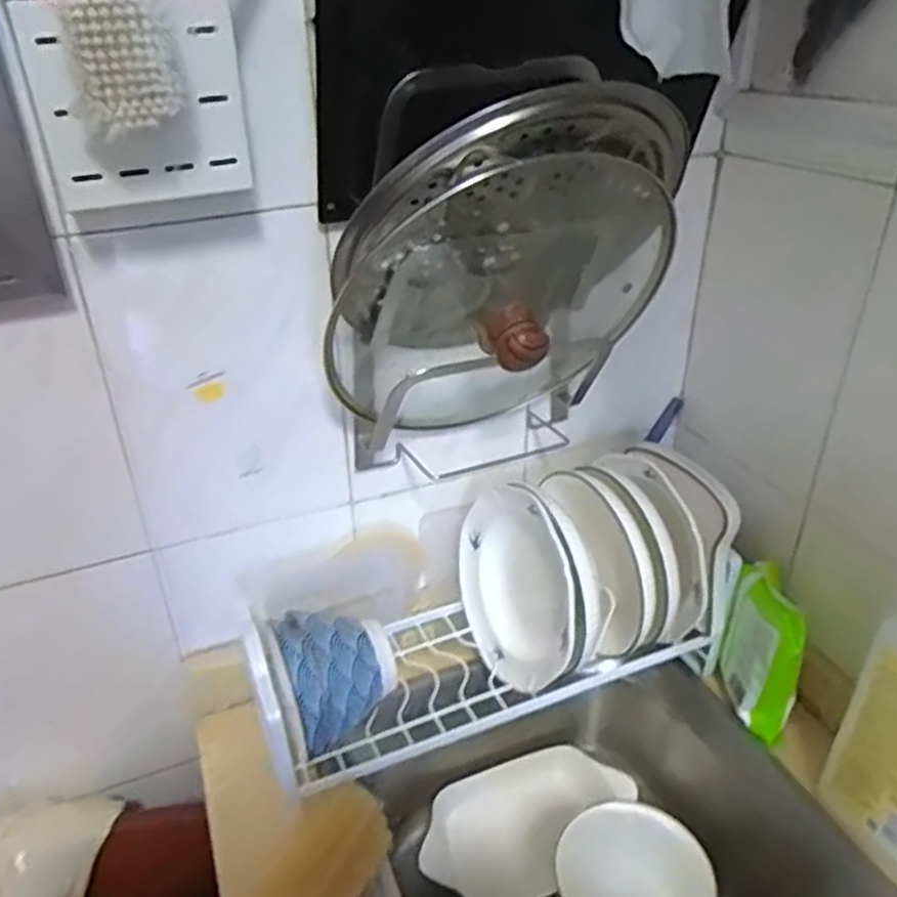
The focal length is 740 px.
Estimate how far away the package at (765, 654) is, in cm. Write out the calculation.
Endpoints: (777, 568), (748, 729)
Actual size ≈ 15.3 cm
Apparent size = √((777 - 748)² + (729 - 568)²) = 164 px
Distance = focal length · actual size / apparent size = 740 · 15.3 / 164 = 69.0 cm
